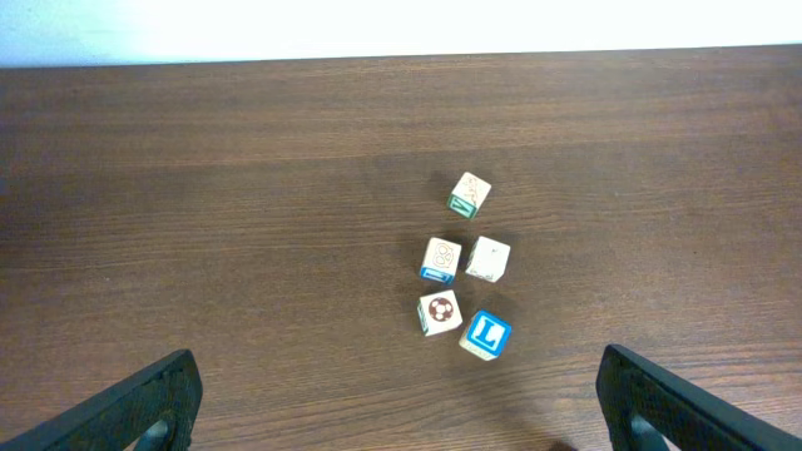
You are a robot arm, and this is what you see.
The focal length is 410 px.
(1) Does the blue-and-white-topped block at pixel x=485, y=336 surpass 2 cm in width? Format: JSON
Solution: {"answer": true}
